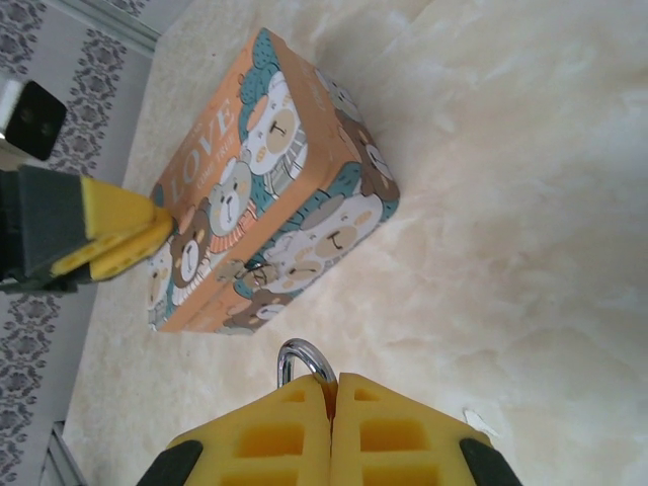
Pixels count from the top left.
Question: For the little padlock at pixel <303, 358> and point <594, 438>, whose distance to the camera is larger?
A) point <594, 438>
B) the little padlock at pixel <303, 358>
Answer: A) point <594, 438>

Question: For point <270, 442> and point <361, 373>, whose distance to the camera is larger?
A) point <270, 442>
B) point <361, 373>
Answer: B) point <361, 373>

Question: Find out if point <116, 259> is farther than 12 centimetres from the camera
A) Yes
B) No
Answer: A) Yes

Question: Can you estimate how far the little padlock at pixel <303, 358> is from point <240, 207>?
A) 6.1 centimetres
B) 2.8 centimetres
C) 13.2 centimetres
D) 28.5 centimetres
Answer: C) 13.2 centimetres

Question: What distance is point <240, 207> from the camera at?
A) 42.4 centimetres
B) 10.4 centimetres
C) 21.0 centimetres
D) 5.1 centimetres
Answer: C) 21.0 centimetres

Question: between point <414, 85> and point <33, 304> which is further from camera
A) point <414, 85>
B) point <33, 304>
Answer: B) point <33, 304>

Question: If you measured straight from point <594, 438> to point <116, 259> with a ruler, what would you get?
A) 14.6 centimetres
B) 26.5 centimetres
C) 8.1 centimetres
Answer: B) 26.5 centimetres

